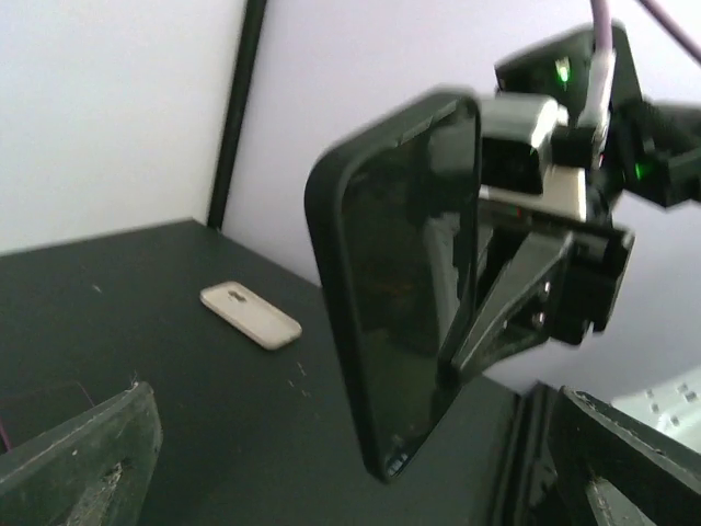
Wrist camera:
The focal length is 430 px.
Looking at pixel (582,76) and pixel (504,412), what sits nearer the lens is pixel (582,76).
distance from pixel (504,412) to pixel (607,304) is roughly 465 millimeters
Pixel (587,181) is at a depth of 256 millimeters.
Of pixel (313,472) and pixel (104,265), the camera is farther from pixel (104,265).
